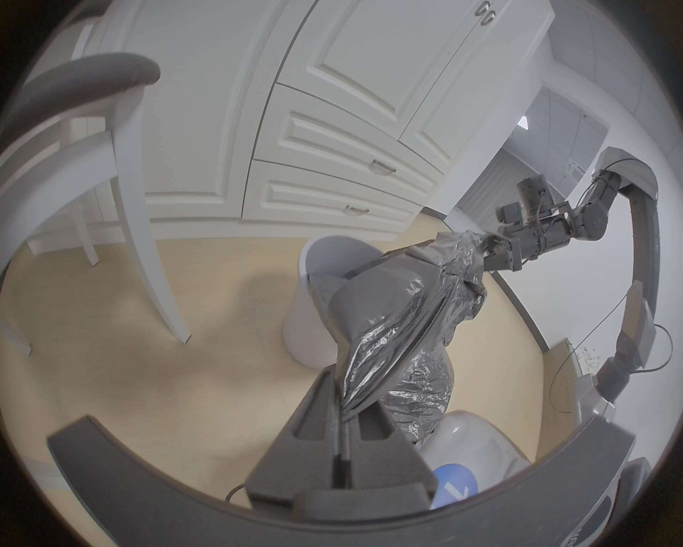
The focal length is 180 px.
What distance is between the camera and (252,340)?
1.246ft

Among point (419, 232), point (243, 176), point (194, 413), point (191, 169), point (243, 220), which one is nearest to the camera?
point (194, 413)

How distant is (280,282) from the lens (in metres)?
0.519

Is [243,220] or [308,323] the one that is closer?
[308,323]

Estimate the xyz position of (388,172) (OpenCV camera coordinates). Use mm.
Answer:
(168, -355, 585)

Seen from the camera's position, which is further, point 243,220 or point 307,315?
point 243,220

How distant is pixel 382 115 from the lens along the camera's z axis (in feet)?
1.331

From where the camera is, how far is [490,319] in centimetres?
103.5

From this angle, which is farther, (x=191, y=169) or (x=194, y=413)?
(x=191, y=169)

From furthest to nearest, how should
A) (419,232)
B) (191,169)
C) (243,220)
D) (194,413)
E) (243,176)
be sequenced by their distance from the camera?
(419,232) → (243,220) → (243,176) → (191,169) → (194,413)

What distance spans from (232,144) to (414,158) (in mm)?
581

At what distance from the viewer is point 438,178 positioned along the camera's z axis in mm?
718

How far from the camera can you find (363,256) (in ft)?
1.317

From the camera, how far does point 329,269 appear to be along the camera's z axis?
1.326 feet

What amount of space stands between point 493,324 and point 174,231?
67.56 inches

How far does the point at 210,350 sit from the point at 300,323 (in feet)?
0.724

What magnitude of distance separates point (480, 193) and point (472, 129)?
5.575m

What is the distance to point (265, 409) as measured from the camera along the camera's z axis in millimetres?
297

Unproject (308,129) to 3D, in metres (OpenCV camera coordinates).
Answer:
(-0.077, -0.350, 0.373)

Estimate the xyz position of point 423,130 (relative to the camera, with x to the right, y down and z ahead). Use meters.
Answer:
(0.280, -0.484, 0.491)

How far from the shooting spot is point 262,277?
502 mm

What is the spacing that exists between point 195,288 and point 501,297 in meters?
2.272

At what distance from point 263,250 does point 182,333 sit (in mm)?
350
